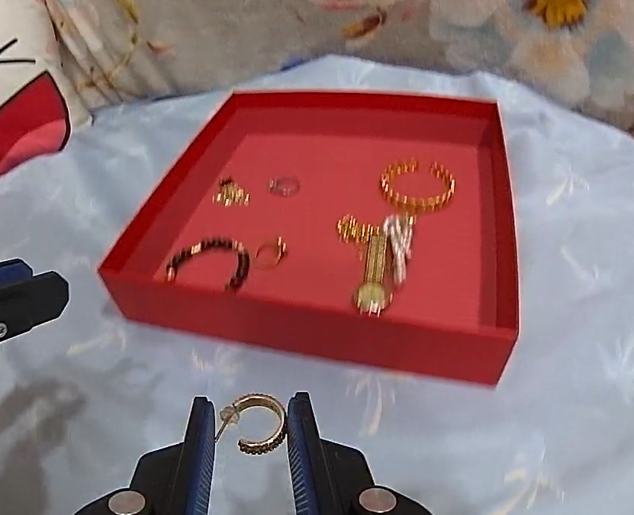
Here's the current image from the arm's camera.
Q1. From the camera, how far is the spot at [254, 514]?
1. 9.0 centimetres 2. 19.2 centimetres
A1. 2

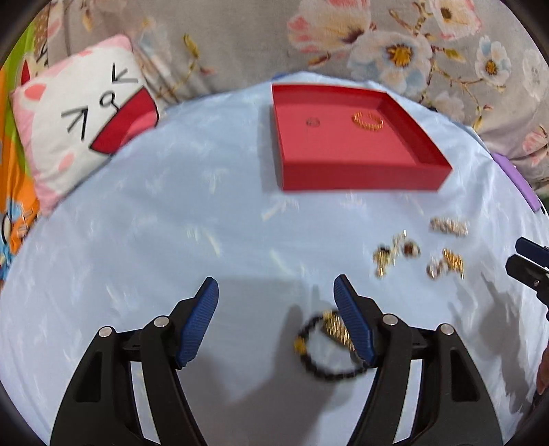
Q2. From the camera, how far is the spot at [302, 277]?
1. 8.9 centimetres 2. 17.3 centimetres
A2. 2

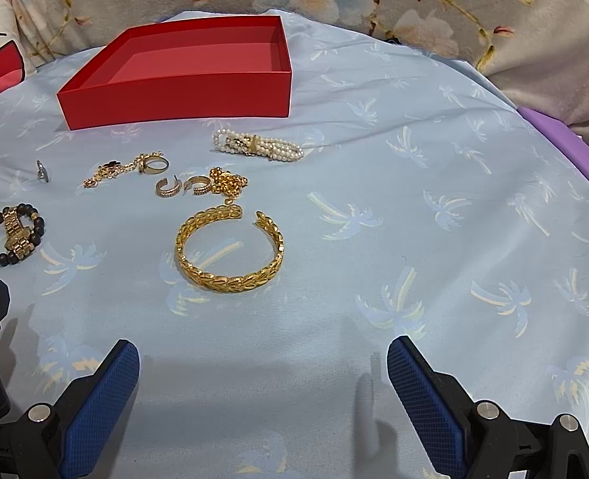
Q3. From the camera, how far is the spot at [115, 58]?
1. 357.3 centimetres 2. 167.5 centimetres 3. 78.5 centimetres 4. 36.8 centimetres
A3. 4

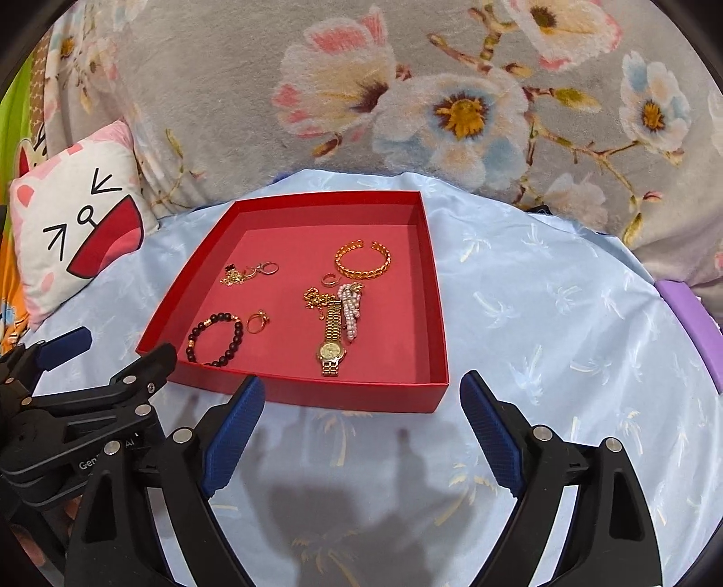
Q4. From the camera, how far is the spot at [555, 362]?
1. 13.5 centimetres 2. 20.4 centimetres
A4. 2

